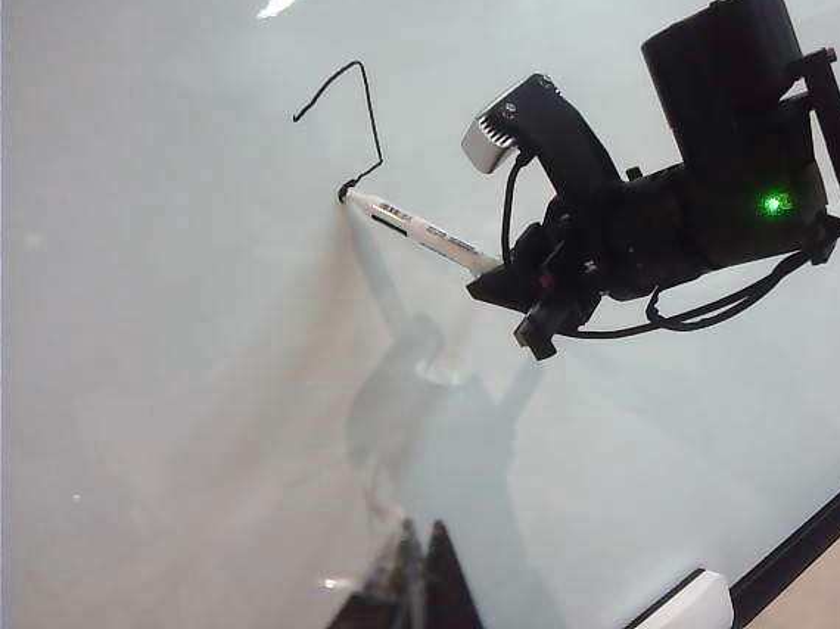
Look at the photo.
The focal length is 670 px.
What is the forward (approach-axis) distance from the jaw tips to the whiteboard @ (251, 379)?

27.6 cm

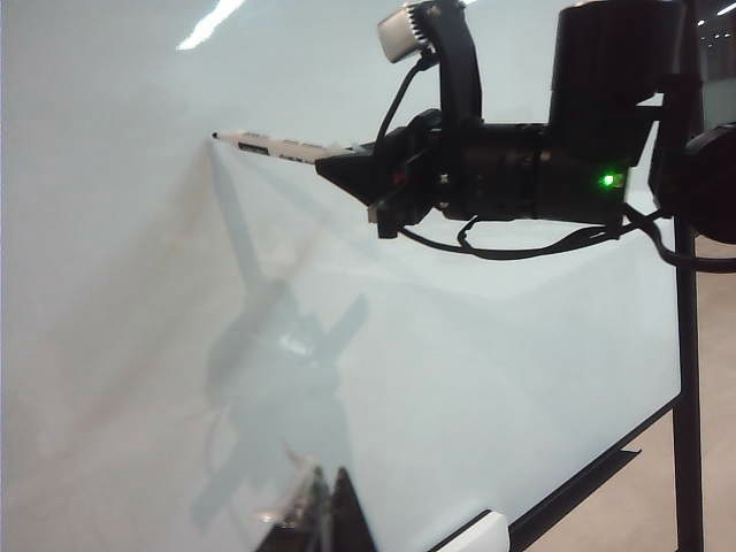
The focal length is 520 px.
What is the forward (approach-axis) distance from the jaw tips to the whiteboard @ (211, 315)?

30.1 cm

